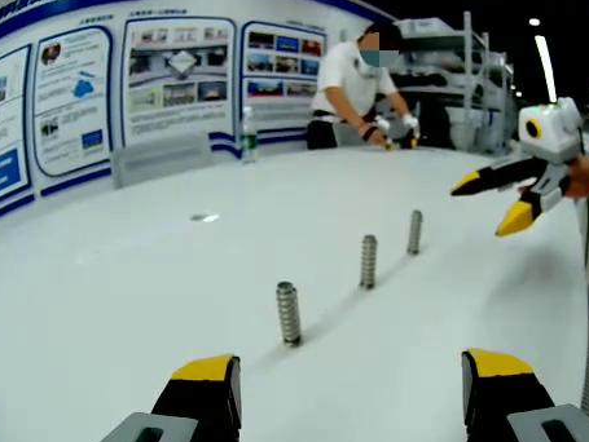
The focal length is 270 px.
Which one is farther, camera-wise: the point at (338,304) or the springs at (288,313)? The point at (338,304).
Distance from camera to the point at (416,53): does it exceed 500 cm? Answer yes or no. No.
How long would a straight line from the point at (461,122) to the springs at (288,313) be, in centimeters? 227.1 cm.
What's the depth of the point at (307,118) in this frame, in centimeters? 260.1 cm.
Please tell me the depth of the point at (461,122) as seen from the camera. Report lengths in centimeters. 181.8 cm.
